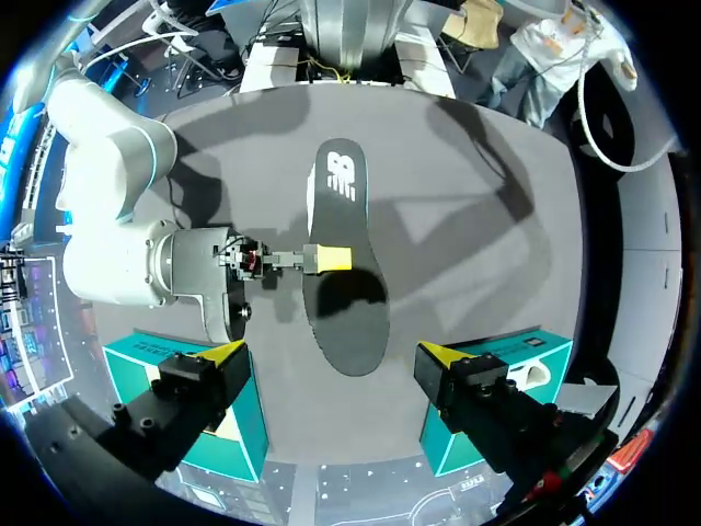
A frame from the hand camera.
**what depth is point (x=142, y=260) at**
16.5 centimetres

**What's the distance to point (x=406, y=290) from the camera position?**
45.1 centimetres

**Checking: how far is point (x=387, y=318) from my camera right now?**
23.6 centimetres

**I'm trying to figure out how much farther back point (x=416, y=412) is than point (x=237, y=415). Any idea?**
15.2 centimetres

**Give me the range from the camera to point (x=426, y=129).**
44.1 centimetres

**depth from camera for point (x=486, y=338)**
46.4 centimetres

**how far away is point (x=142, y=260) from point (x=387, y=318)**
26.0 centimetres

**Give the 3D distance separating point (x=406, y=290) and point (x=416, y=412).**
31.5 centimetres

